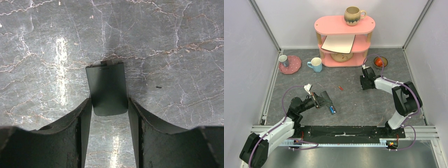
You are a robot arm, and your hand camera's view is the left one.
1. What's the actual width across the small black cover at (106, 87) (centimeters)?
3.7 cm
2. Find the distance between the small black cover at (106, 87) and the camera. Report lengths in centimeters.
Depth: 13.9 cm.
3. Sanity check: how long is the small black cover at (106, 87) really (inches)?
It's 2.3 in long.
